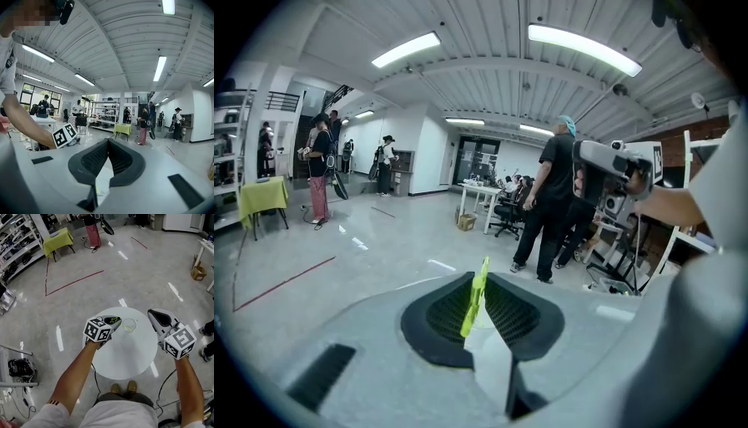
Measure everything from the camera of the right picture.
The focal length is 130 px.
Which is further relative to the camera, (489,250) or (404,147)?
(404,147)

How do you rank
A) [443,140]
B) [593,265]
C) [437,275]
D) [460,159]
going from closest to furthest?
[437,275] → [593,265] → [443,140] → [460,159]

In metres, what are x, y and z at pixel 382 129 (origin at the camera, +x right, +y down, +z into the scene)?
(-3.290, -2.717, 3.117)

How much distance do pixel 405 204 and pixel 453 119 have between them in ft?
8.805

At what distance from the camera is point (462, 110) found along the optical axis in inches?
128.20

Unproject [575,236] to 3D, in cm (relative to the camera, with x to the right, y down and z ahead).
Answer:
(129.2, 34.9, 146.2)

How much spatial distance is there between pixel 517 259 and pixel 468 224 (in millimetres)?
1015

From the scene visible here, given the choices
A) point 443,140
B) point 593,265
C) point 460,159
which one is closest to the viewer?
point 593,265

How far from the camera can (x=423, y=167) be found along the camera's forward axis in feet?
11.423

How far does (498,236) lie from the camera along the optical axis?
2.147 metres

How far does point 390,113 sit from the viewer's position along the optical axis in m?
2.916

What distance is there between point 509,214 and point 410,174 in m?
2.921

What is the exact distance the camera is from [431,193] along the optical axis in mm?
4236

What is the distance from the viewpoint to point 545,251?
1.146 meters

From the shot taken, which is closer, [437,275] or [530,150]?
[437,275]

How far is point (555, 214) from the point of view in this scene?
3.266ft

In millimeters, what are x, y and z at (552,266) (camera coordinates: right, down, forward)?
(1044, 802, 1610)

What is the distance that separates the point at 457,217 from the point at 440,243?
777 mm

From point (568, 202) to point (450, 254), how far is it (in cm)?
134.9

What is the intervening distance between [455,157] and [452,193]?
147.9cm

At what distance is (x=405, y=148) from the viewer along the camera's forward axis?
307.6 cm

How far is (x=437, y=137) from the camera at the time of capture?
3.616 metres

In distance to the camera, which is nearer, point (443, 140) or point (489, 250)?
point (489, 250)
